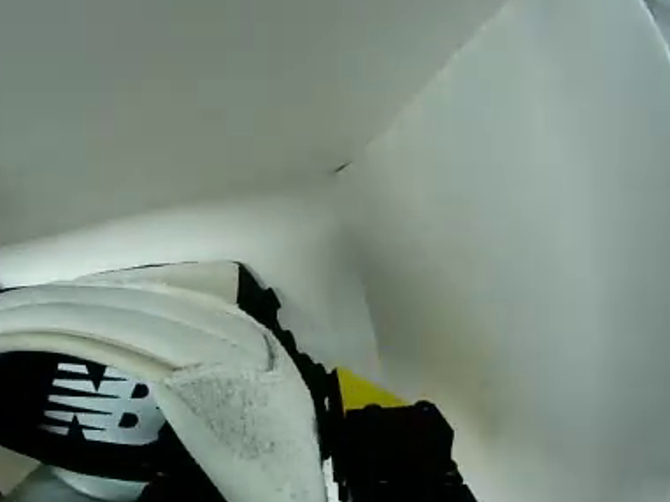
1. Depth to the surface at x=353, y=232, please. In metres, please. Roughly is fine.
~0.16 metres
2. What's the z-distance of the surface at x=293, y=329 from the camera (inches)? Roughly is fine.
~6 inches
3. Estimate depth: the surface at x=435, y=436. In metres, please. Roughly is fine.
~0.08 metres
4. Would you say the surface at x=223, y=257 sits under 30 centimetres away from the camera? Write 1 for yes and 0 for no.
1
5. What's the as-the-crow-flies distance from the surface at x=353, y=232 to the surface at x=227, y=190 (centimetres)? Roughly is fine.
~6 centimetres
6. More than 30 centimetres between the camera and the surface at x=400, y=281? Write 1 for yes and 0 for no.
0
